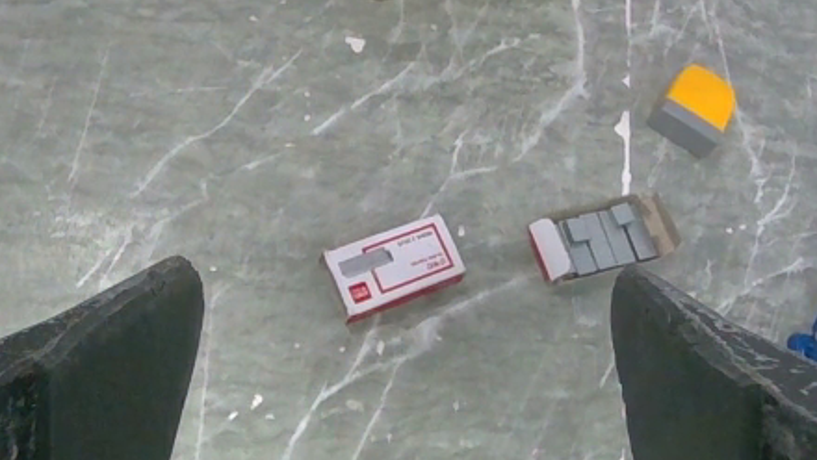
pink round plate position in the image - not in view
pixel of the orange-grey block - (693, 108)
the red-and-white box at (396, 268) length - 6.8 cm
